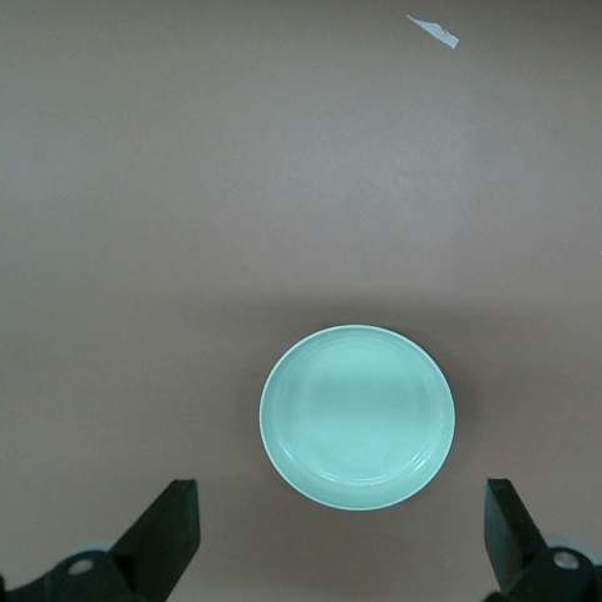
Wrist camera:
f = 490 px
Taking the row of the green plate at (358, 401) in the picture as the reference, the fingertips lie below it.
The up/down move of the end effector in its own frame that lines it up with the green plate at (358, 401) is 6.8 centimeters down.
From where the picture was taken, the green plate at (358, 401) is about 51.0 centimeters away.
